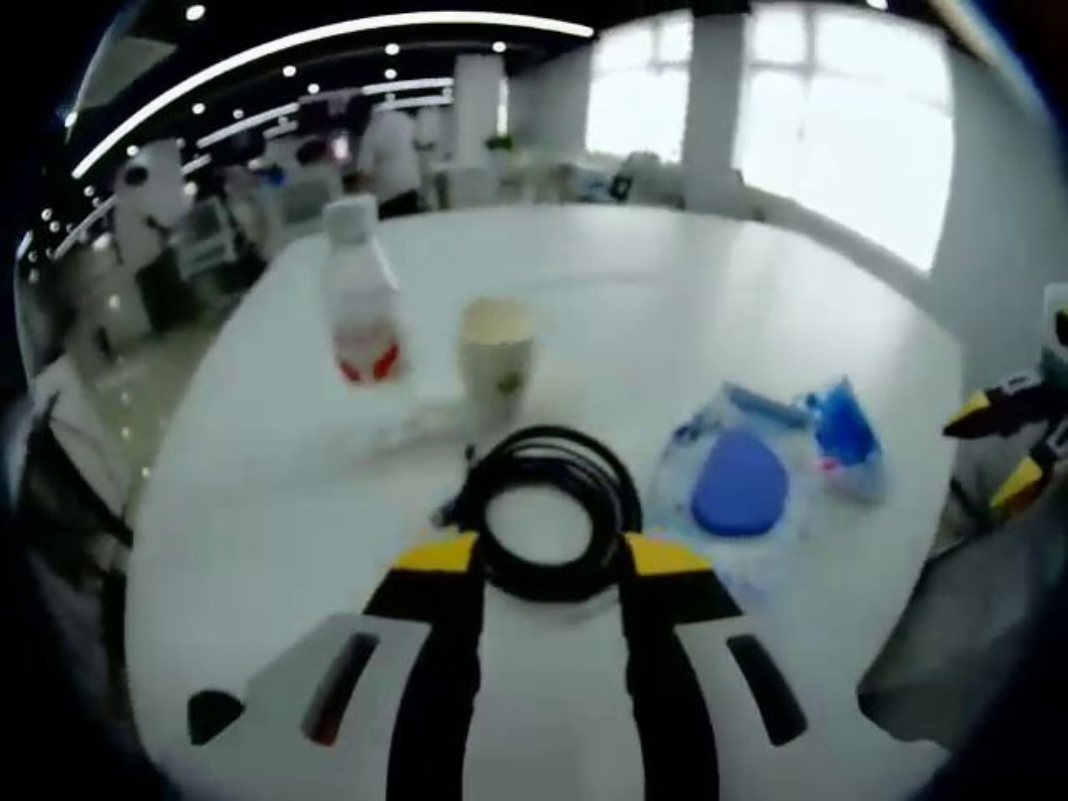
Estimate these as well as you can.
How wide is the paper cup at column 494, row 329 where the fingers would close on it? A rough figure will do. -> Around 5 centimetres, I'd say.
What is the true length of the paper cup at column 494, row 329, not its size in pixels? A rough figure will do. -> Roughly 10 centimetres.
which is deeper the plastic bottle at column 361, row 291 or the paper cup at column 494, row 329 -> It's the paper cup.
